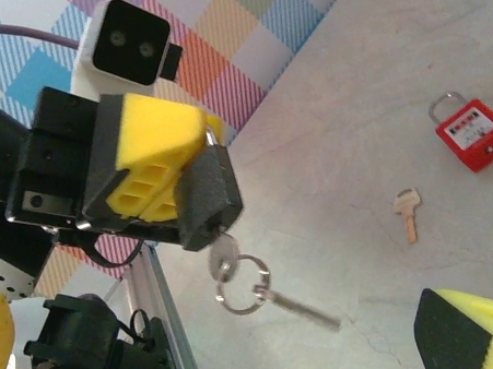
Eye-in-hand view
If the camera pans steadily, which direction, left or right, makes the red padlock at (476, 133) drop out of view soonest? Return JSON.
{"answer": "left"}
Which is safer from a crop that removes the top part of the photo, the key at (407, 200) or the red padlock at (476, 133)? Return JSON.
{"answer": "the key"}
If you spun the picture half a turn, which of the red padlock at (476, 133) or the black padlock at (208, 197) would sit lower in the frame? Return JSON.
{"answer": "the red padlock"}
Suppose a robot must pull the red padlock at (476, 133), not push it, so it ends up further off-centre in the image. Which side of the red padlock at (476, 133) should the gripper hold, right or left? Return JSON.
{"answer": "right"}
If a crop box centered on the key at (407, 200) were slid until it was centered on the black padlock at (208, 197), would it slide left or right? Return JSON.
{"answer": "left"}
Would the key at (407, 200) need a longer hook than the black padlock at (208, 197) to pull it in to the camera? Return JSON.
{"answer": "yes"}
